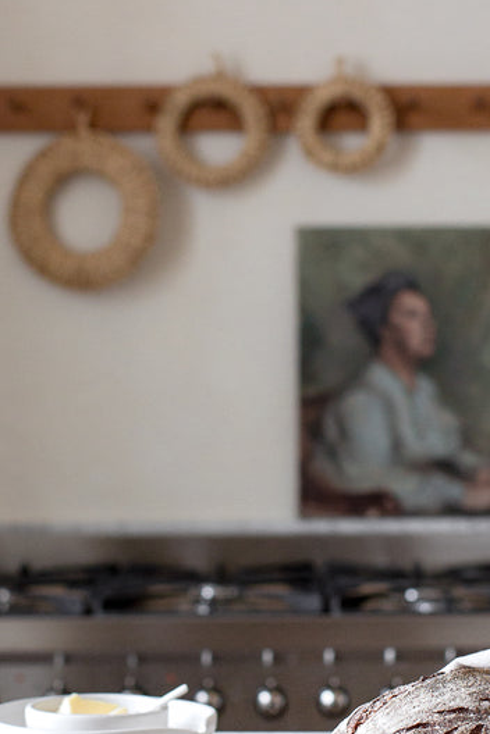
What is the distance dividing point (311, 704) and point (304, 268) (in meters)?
1.11

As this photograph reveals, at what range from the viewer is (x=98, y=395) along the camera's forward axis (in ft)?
10.6

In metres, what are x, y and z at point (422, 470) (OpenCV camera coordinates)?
(0.40, 0.24, 3.20)

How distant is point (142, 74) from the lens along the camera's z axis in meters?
3.27

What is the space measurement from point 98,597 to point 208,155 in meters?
1.14

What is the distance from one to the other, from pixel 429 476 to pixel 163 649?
94 cm

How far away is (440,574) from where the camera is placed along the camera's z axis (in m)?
2.99

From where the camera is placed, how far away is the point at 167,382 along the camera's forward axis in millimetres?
3242

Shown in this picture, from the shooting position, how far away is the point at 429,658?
8.17 feet

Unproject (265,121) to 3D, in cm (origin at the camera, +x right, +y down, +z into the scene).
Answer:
(5, -55, 321)

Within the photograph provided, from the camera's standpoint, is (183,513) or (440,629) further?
(183,513)

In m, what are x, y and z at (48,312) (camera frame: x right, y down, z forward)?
(-0.45, -0.12, 3.25)

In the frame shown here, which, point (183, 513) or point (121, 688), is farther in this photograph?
point (183, 513)

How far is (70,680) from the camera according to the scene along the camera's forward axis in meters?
2.49

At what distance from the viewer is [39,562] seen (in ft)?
10.3

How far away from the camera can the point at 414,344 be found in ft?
10.5

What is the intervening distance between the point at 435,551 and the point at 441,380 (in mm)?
390

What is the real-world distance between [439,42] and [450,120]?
19 centimetres

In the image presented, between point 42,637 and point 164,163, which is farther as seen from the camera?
point 164,163

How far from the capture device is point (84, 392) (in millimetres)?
3240

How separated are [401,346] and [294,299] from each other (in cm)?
27
